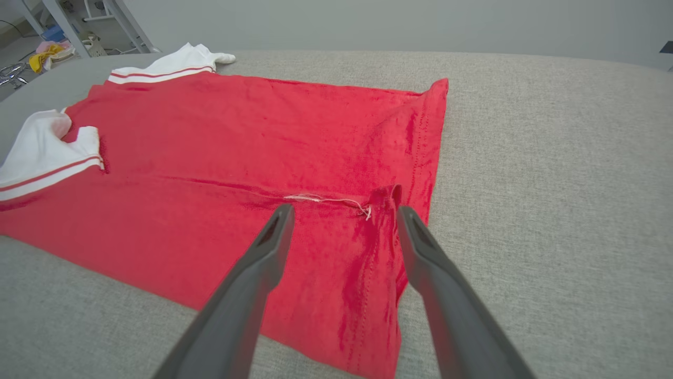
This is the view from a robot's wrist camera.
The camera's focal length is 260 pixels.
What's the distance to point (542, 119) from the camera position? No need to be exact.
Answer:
approx. 22 centimetres
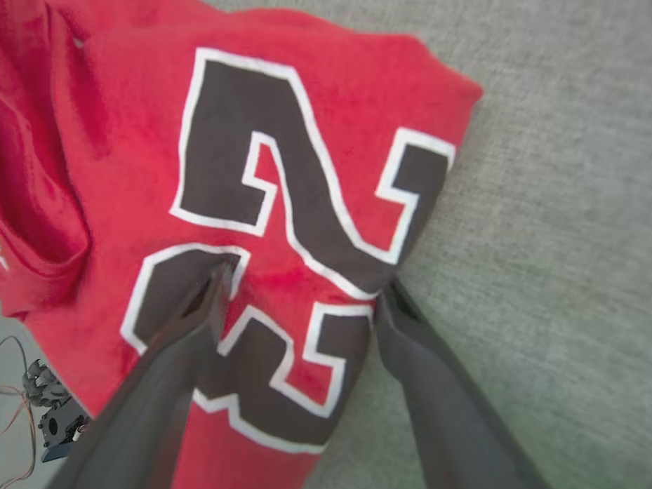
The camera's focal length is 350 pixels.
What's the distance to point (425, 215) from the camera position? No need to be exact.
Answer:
approx. 8 centimetres
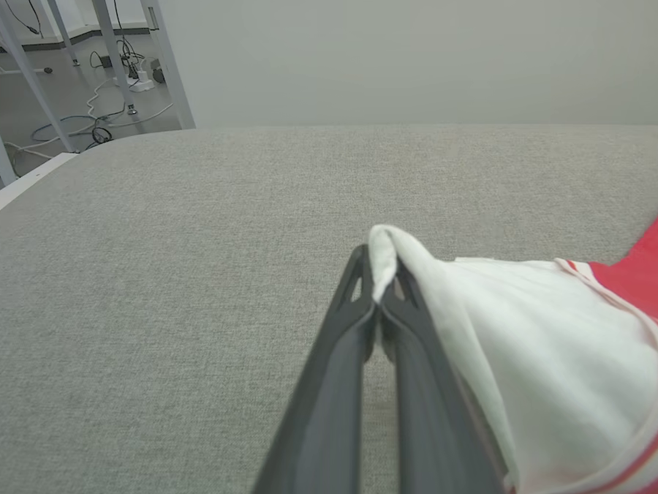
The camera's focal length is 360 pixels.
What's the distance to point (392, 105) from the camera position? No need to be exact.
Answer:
approx. 63 centimetres
